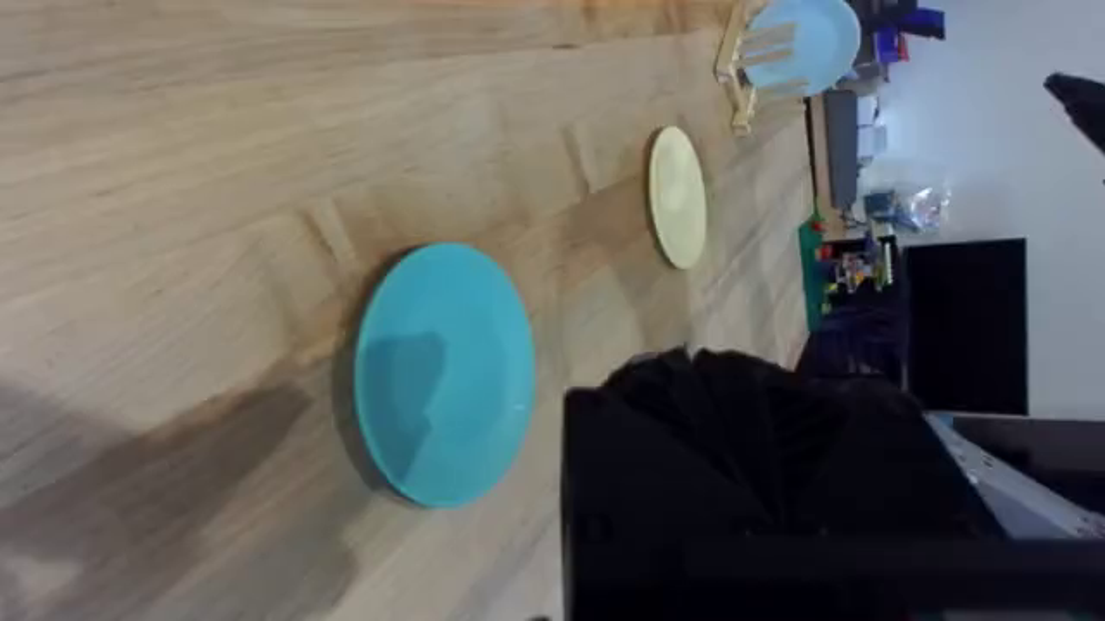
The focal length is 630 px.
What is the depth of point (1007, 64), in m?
2.006
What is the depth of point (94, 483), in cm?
16.6
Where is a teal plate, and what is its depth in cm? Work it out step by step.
Pixel: (442, 364)
Edges: (444, 244), (444, 506)
Span in the image = 506 - 244 = 262 px
Real span ~ 11.3 cm
Depth = focal length * real span / span in the image = 630 * 11.3 / 262 = 27.2 cm
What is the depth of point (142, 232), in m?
0.181
